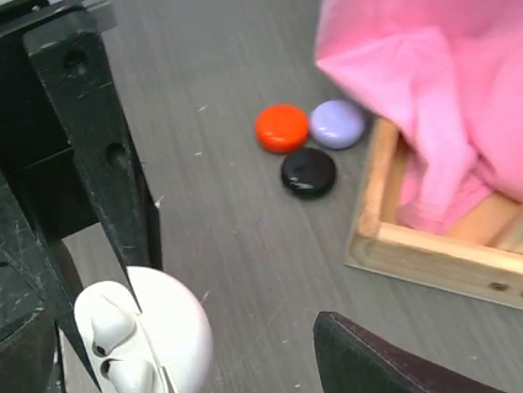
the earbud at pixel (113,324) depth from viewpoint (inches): 5.9
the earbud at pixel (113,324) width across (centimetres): 1.2
